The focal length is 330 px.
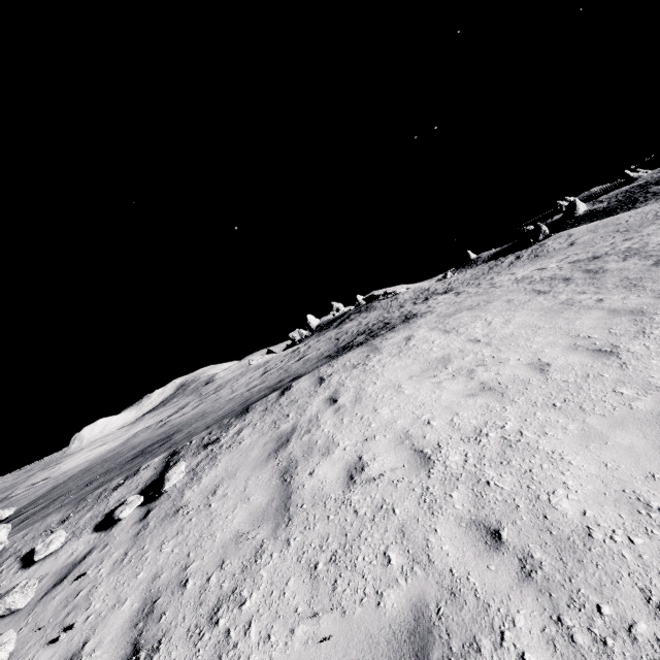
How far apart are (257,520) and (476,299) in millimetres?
12588

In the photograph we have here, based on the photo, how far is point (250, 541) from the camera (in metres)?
4.52

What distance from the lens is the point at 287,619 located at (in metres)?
3.39

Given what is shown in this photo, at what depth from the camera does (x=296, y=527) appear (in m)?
4.45

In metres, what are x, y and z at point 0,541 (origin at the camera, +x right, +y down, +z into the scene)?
(-6.49, 4.17, 6.50)

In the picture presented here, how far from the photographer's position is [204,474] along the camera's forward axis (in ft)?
21.5

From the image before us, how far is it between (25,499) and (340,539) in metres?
17.0

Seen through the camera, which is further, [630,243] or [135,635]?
[630,243]

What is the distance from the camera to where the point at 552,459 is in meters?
4.06

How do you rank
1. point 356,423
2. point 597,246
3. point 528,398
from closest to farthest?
point 528,398 → point 356,423 → point 597,246

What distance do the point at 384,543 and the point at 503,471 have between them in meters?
1.73

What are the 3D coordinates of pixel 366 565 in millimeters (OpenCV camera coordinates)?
(400, 2575, 3605)

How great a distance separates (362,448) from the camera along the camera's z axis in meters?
5.49

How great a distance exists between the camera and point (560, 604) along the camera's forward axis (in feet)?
8.85

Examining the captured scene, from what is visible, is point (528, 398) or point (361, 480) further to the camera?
point (528, 398)

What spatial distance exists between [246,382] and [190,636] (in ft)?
64.9

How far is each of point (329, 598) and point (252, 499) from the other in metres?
2.27

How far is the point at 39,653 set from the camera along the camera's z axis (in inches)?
165

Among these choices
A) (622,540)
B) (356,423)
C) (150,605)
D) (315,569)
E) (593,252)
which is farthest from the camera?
(593,252)

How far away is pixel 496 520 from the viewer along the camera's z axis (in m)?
3.54

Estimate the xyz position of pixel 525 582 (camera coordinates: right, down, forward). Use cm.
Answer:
(174, 224, 293)

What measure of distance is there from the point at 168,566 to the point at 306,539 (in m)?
2.16

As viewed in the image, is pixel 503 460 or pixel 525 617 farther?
pixel 503 460
